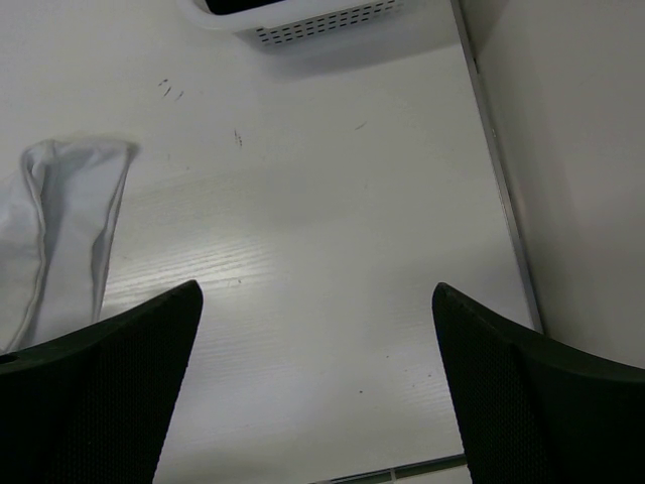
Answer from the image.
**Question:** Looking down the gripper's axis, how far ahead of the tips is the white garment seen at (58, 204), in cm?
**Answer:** 19.6 cm

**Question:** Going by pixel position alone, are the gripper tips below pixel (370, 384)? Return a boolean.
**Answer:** False

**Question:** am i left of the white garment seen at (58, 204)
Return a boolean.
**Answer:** False

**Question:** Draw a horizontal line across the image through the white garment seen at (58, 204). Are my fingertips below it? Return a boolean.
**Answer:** True

